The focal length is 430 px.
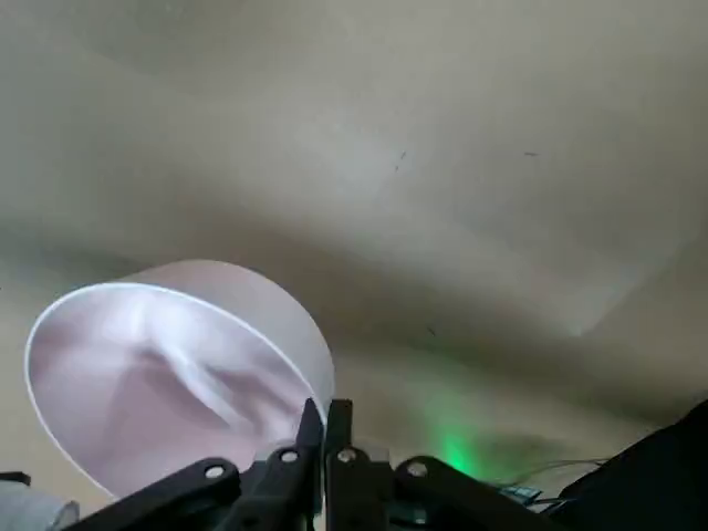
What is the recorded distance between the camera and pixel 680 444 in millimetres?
633

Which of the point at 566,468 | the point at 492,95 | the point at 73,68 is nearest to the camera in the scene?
the point at 73,68

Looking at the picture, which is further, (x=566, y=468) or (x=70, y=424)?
(x=566, y=468)

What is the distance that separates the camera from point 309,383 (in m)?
0.13

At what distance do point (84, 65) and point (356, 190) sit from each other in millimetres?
197

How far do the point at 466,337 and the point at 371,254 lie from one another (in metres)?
0.16

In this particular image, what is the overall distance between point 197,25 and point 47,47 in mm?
90

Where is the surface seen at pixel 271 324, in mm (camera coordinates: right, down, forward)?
(-25, 17, 130)

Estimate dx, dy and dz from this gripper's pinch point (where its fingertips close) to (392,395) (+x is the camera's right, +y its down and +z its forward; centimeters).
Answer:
(5.3, 10.1, 36.4)

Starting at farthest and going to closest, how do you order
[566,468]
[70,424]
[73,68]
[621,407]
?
1. [566,468]
2. [621,407]
3. [73,68]
4. [70,424]

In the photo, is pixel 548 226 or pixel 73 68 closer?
pixel 73 68

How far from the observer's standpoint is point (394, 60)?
11.15 inches

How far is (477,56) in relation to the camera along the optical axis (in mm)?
289

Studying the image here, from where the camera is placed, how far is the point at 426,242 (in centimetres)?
38.1

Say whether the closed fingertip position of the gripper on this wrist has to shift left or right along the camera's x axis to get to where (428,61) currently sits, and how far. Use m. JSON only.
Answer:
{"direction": "right", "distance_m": 0.058}

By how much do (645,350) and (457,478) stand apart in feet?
1.78

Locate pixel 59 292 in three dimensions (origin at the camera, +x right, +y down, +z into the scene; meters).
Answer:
(-0.255, 0.022, 0.366)

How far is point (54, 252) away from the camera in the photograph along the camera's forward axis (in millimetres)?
341

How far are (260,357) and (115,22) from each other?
0.726 ft

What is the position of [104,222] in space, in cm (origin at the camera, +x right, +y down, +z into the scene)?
(-19.5, -3.5, 33.0)

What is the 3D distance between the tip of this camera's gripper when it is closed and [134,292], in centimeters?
8.6

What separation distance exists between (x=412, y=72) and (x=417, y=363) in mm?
313

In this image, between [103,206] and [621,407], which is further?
[621,407]

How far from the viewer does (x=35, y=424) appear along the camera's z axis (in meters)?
0.47

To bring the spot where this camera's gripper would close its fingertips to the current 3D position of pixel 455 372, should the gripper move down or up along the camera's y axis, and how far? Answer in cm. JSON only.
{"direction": "down", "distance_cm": 6.9}

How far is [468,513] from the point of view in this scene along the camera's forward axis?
86 millimetres

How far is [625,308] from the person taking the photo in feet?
1.54
